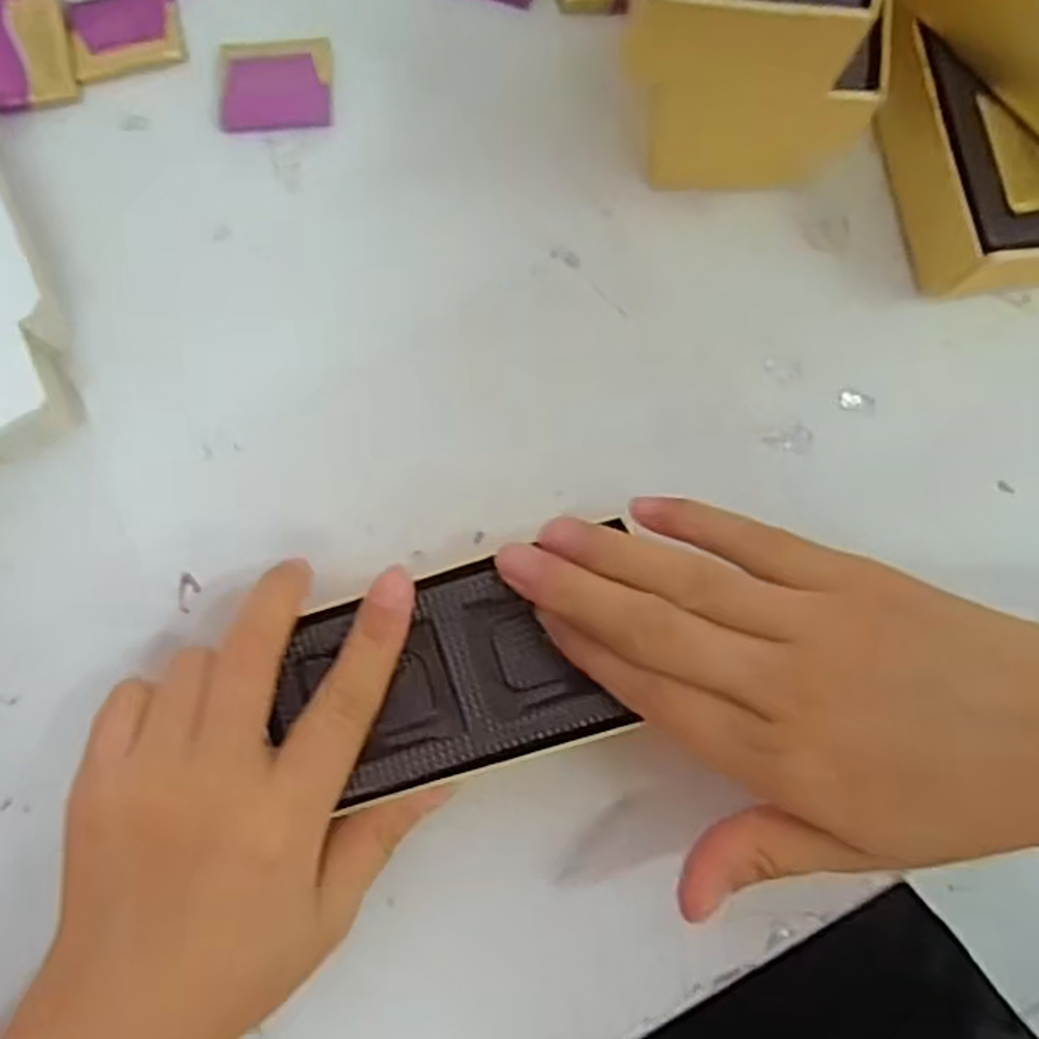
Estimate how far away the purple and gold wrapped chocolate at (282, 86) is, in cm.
31.0
